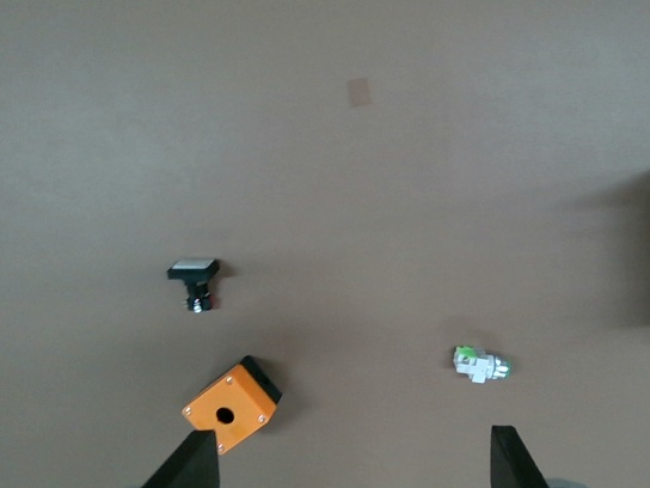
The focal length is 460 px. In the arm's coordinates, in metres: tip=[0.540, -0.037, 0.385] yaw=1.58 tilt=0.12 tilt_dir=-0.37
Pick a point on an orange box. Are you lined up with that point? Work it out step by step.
Orange box: at (234, 407)
Spot straight below the gripper: (392, 249)
Error right in the image ≈ -0.181 m
Error up in the image ≈ -0.168 m
Image right, in the arm's axes = (cos(yaw), sin(yaw)) = (cos(1.58), sin(1.58)) = (-0.009, 1.000)
Image up, in the arm's axes = (-sin(yaw), cos(yaw)) = (-1.000, -0.009)
Move = error right × image right + error up × image up = -0.181 × (-0.009, 1.000) + (-0.168) × (-1.000, -0.009) = (0.170, -0.179) m
Goal = tip + move = (0.540, -0.037) + (0.170, -0.179) = (0.710, -0.216) m
Distance to move = √(0.170² + (-0.179)²) = 0.247 m
Lined up (within 0.02 m)? 0.247 ≥ 0.02, so no
